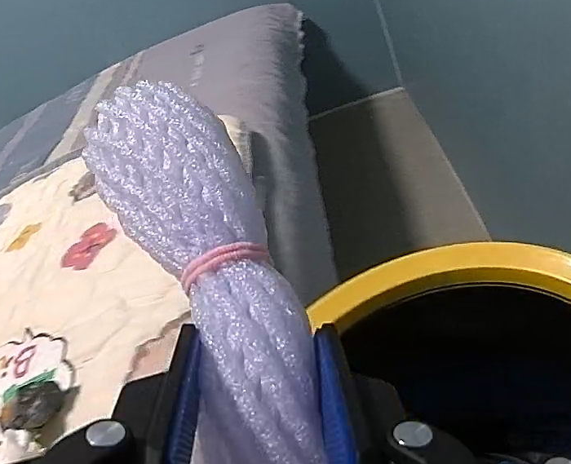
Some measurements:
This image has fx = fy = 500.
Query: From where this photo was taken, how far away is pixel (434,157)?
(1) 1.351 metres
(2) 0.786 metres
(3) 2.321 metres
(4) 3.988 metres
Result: (1) 1.351 metres
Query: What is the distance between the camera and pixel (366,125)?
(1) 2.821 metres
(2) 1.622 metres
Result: (2) 1.622 metres
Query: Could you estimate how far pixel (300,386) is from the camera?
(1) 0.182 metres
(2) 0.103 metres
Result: (2) 0.103 metres
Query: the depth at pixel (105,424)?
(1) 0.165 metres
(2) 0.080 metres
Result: (2) 0.080 metres
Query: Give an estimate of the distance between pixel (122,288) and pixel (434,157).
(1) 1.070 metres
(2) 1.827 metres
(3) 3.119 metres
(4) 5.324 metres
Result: (1) 1.070 metres
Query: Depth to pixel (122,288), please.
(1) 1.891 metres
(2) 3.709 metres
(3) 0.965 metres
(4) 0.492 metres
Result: (4) 0.492 metres
